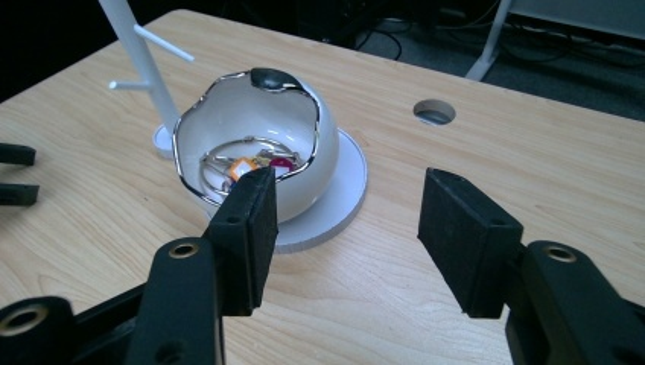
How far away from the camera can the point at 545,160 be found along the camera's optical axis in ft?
1.112

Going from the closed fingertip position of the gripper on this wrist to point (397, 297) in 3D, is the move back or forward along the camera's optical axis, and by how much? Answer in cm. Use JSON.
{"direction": "forward", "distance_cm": 14.8}

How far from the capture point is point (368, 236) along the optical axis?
11.68 inches

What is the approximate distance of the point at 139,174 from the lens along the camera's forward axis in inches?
14.38

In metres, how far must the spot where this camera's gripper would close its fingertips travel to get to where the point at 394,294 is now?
0.178

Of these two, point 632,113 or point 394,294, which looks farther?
point 632,113

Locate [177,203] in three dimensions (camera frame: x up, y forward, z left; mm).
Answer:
(-21, 335, 147)

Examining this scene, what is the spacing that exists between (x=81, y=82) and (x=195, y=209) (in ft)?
1.104

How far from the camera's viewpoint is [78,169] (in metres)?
0.376

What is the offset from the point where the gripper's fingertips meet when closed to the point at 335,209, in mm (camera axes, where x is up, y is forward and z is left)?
(-18, 188, -3)

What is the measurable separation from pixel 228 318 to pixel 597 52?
2111mm

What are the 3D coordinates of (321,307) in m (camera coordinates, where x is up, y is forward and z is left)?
(-0.099, 0.259, 0.000)

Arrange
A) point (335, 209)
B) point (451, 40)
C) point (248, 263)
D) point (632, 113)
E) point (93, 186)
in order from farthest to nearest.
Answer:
point (451, 40) > point (632, 113) > point (93, 186) > point (335, 209) > point (248, 263)

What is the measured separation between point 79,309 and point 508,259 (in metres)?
0.323

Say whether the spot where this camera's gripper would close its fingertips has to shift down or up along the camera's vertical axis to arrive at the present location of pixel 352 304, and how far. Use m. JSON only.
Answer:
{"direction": "down", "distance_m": 0.090}

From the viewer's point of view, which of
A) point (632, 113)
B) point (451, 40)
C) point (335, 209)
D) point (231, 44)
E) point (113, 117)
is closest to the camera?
point (335, 209)

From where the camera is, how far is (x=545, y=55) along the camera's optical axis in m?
1.623

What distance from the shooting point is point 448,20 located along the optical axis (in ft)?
6.115

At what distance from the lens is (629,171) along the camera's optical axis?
1.064ft

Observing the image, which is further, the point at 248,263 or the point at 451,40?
the point at 451,40

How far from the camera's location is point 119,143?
1.310 ft

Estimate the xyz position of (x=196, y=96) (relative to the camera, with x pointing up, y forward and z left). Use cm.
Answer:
(11.7, 45.1, 17.1)

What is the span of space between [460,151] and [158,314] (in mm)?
353

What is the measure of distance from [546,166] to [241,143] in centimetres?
31.0

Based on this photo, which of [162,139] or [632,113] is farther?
[632,113]

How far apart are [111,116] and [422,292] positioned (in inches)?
17.12

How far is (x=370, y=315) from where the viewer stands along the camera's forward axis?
25.3 centimetres
